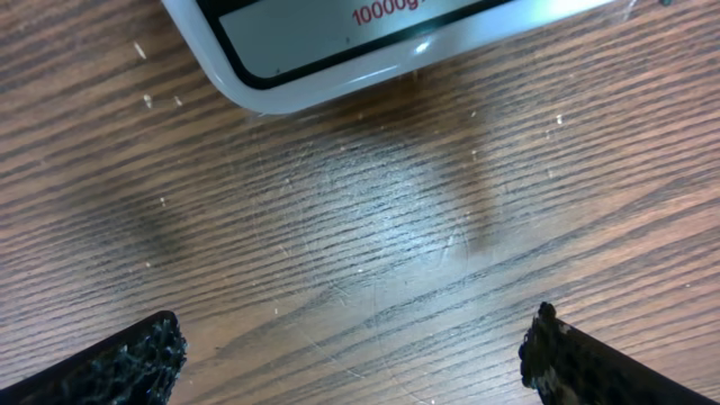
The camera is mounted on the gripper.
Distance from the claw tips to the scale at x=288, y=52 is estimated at 6.9 cm.
